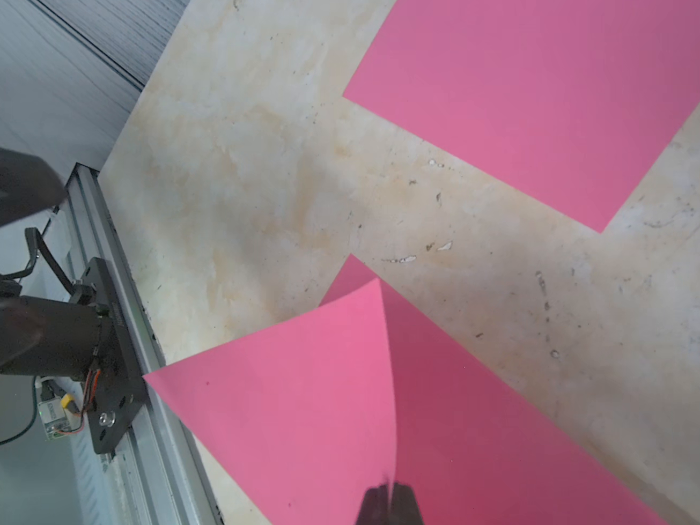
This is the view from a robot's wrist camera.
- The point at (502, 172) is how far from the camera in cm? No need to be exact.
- about 17 centimeters
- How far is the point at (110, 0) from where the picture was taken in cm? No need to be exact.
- about 50 centimeters
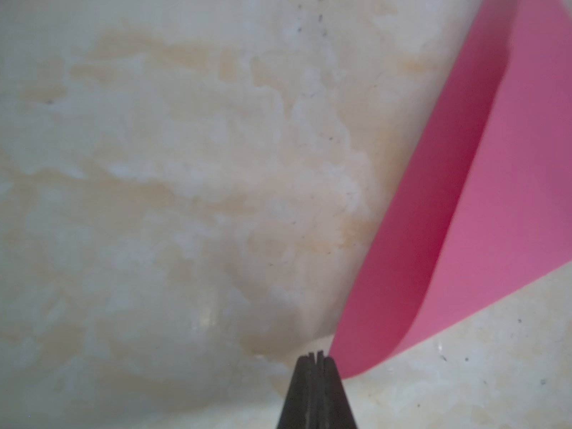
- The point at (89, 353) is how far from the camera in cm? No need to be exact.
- about 9 centimeters
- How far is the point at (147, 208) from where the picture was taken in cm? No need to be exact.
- about 9 centimeters
